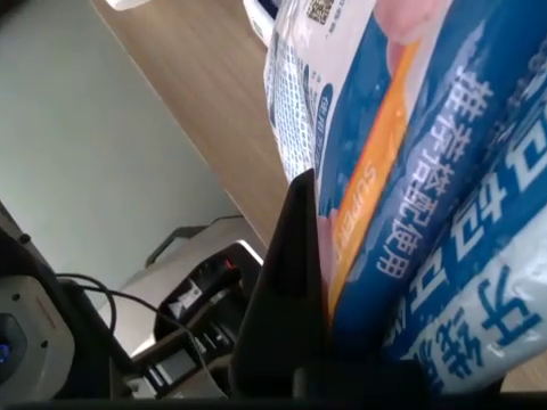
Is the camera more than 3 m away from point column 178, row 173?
no
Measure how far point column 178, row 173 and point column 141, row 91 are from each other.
0.39 m
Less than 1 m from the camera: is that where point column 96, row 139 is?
no
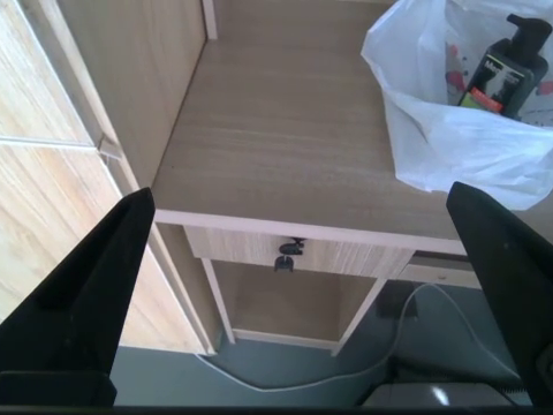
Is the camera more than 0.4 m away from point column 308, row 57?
yes
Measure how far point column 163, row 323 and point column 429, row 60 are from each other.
0.61 m
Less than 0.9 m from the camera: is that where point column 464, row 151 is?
yes
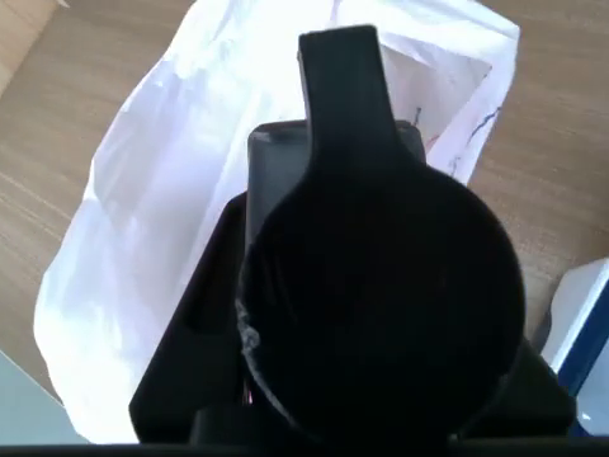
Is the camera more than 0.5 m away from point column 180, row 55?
no
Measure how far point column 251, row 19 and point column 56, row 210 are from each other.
0.24 m
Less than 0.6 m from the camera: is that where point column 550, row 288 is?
yes
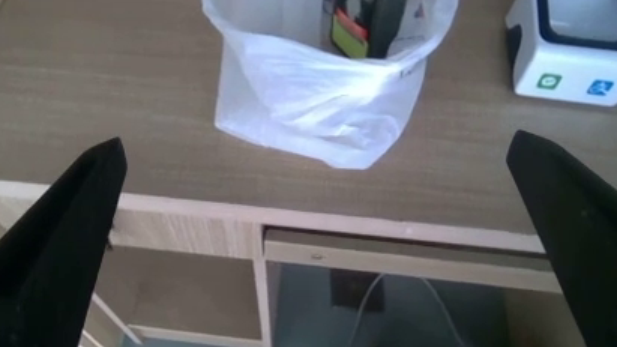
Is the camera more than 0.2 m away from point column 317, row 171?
yes
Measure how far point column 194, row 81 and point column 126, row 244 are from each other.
0.18 m
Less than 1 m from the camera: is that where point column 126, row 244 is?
yes
